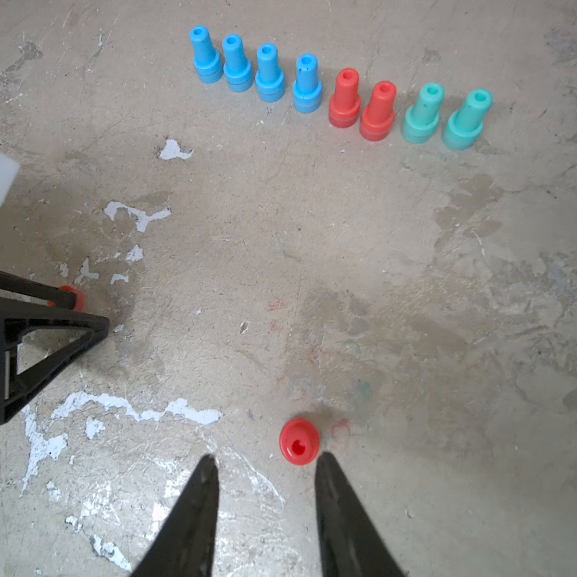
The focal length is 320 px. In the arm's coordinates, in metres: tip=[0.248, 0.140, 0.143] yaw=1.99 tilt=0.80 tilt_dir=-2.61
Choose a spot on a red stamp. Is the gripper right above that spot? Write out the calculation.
Red stamp: pixel (298, 442)
Where the gripper would land: (285, 440)
Error right in the image ≈ 0.008 m
Error up in the image ≈ 0.000 m
Image right, in the arm's axes = (cos(yaw), sin(yaw)) = (cos(1.99), sin(1.99)) = (-0.407, 0.913)
Image up, in the arm's axes = (-sin(yaw), cos(yaw)) = (-0.913, -0.407)
Move = error right · image right + error up · image up = 0.008 · (-0.407, 0.913) + 0.000 · (-0.913, -0.407) = (-0.003, 0.007) m
Goal = tip + move = (0.248, 0.140) + (-0.003, 0.007) = (0.245, 0.147) m
Length of the move = √((-0.003)² + 0.007²) = 0.008 m
Lined up (within 0.02 m)? 0.008 < 0.02, so yes
